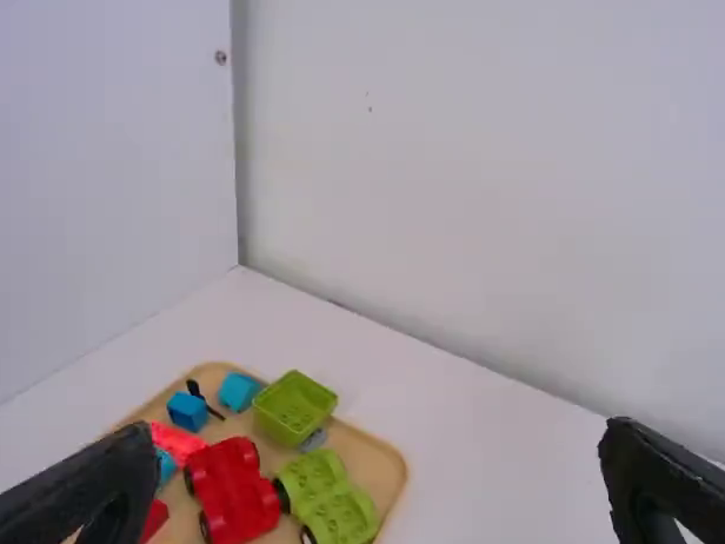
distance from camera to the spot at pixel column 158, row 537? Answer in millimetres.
374 millimetres
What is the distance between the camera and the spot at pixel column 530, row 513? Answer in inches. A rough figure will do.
17 inches
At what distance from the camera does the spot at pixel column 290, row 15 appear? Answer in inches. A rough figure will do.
22 inches
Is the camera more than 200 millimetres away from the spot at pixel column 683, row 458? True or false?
false
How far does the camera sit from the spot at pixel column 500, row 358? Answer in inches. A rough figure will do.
24 inches
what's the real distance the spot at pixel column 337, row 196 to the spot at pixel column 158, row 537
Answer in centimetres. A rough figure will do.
44 centimetres
